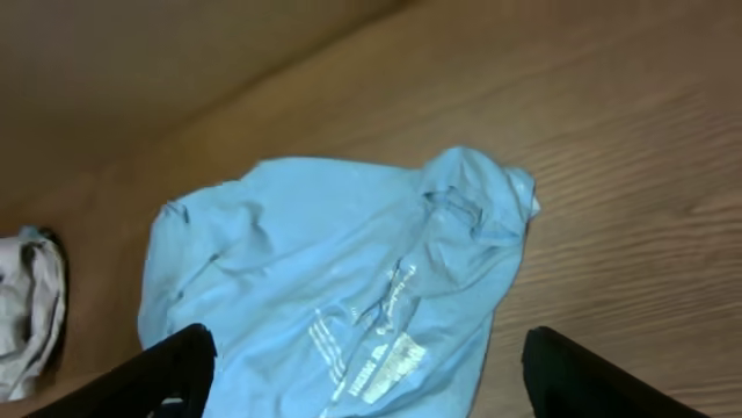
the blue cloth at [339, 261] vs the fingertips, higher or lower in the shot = higher
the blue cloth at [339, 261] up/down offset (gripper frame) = down by 205 mm
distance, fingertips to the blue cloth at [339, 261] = 415 mm
